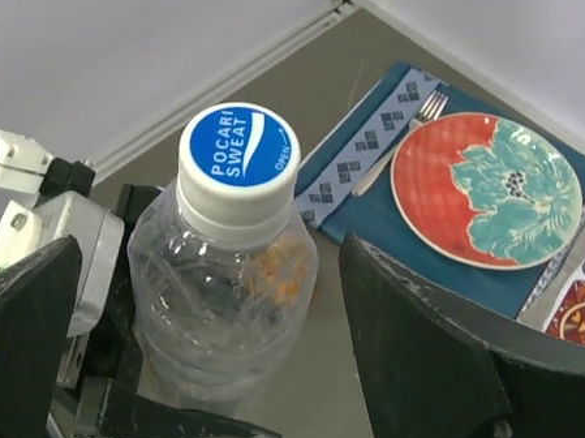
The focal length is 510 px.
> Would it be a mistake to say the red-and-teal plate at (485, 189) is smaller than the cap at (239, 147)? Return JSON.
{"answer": "yes"}
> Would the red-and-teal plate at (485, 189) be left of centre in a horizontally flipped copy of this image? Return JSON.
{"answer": "yes"}
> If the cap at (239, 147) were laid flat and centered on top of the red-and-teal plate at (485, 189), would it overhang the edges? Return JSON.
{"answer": "no"}
